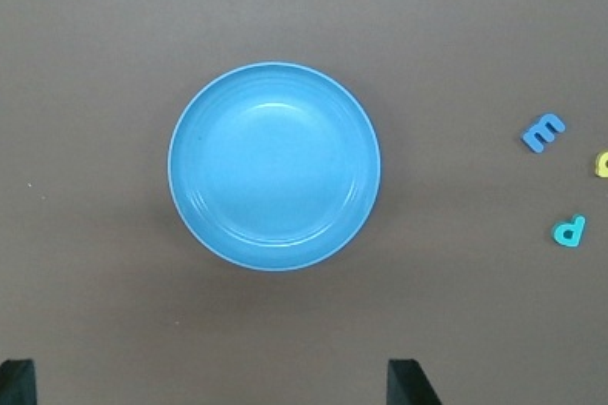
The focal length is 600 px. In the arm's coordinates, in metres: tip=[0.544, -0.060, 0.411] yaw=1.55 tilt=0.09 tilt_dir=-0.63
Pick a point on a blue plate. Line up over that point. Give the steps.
Blue plate: pixel (274, 148)
Spot straight below the gripper: (262, 142)
Error right in the picture ≈ 0.011 m
Error up in the picture ≈ -0.007 m
Picture right, in the arm's axes = (cos(yaw), sin(yaw)) = (cos(1.55), sin(1.55)) = (0.021, 1.000)
Picture up, in the arm's axes = (-sin(yaw), cos(yaw)) = (-1.000, 0.021)
Move = error right × picture right + error up × picture up = 0.011 × (0.021, 1.000) + (-0.007) × (-1.000, 0.021) = (0.007, 0.011) m
New position = tip + move = (0.544, -0.060) + (0.007, 0.011) = (0.551, -0.049) m
Length of the move = √(0.007² + 0.011²) = 0.013 m
Lined up before the move (within 0.02 m)? 0.013 < 0.02, so yes
